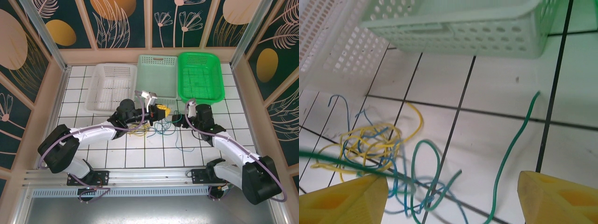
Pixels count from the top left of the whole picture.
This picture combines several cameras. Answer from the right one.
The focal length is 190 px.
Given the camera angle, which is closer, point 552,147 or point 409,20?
point 552,147

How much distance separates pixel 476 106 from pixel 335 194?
6.74 inches

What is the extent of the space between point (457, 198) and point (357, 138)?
20.8 cm

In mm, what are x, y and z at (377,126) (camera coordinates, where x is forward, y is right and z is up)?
(290, -111, -20)

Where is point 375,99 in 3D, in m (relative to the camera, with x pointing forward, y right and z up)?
(0.321, -0.127, 0.025)

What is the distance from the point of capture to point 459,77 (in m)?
0.246

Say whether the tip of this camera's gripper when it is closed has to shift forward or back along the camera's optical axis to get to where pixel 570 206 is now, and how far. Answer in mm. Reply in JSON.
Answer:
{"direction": "back", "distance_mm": 34}

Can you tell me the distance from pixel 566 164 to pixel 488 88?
11.1cm

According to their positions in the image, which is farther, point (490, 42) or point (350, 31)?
point (350, 31)

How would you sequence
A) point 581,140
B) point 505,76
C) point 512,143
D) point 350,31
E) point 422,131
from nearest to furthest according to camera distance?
point 581,140 → point 512,143 → point 505,76 → point 422,131 → point 350,31

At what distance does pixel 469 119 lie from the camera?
0.713 feet

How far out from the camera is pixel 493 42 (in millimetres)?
196

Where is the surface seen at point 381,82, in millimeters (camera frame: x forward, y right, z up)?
(331, -121, 57)

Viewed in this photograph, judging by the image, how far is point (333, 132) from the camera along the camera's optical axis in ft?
1.161

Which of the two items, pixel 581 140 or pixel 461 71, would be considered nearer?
pixel 581 140

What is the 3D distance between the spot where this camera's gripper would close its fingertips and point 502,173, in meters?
0.103

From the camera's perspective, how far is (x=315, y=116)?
0.414 metres

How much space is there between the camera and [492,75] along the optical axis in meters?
0.222

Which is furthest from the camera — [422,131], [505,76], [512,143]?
[422,131]

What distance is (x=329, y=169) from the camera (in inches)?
11.98

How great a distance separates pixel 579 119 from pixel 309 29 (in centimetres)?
54.5

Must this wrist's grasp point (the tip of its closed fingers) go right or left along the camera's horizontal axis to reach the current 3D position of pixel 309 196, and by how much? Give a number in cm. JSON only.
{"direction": "left", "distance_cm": 5.4}

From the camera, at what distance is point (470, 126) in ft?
0.702

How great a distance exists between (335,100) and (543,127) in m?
0.401

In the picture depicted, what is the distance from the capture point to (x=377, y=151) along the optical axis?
27.4 cm

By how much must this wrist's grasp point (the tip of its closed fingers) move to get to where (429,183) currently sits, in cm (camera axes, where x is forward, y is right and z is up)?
(12.1, -2.4, -4.7)
